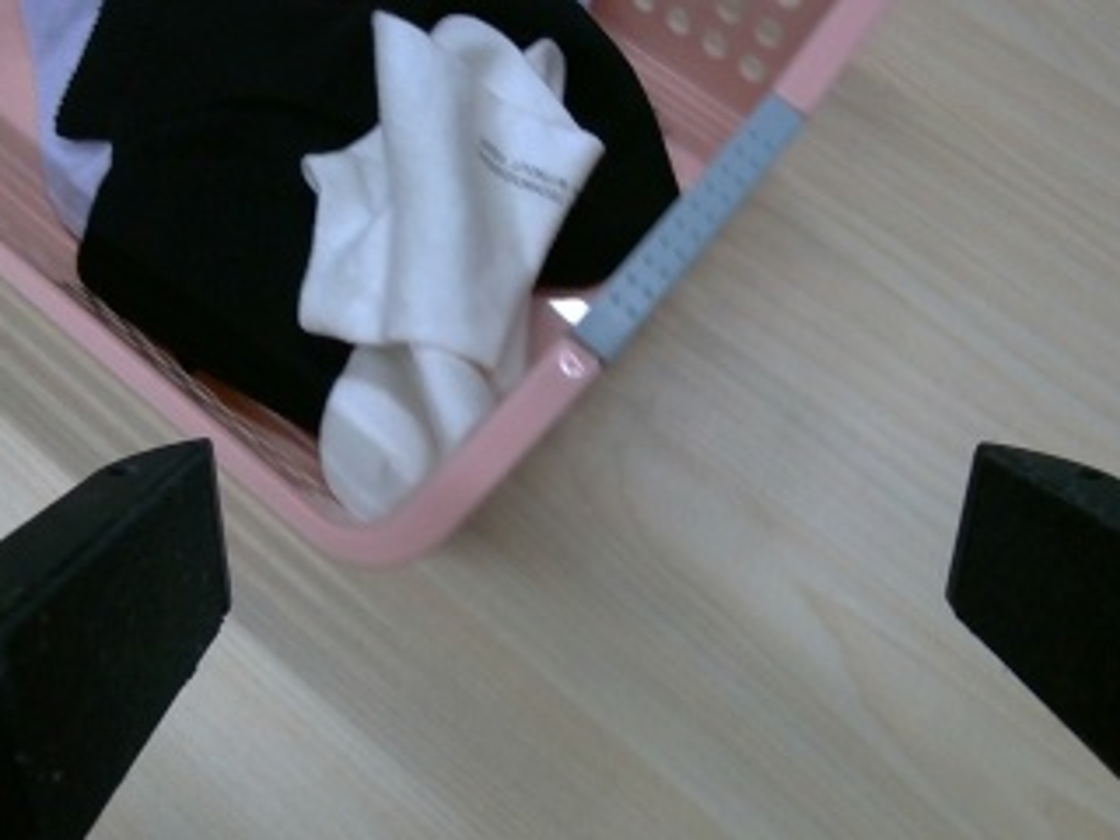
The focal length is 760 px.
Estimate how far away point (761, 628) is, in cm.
22.4
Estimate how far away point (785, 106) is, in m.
0.176
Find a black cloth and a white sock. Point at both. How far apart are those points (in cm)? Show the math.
Black cloth: pixel (208, 194), depth ≈ 22.4 cm
White sock: pixel (456, 246), depth ≈ 21.1 cm
Difference in the image plane ≈ 7.7 cm
Depth difference = 22.4 - 21.1 = 1.3 cm
Straight-line distance = √(difference in the image plane² + depth difference²) = √(7.7² + 1.3²) = 7.8 cm
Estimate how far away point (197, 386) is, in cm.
21.9
